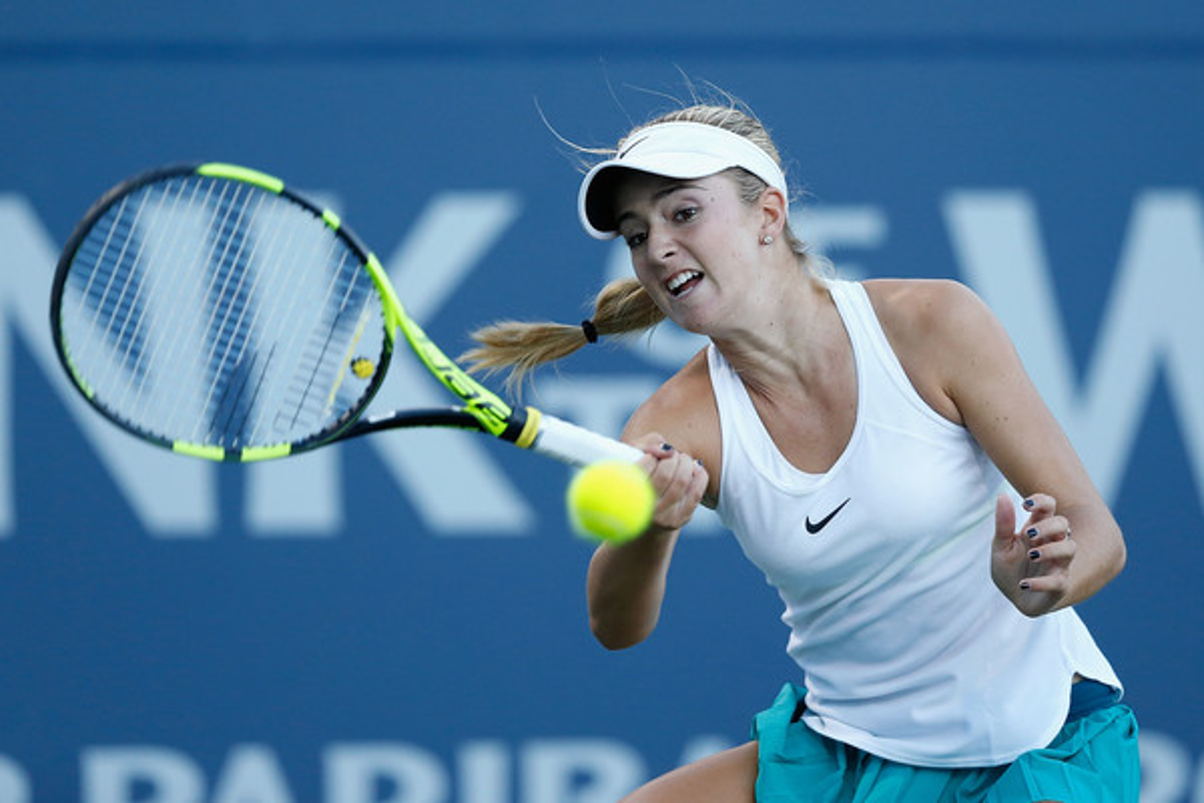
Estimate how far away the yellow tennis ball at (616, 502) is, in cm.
1053.1
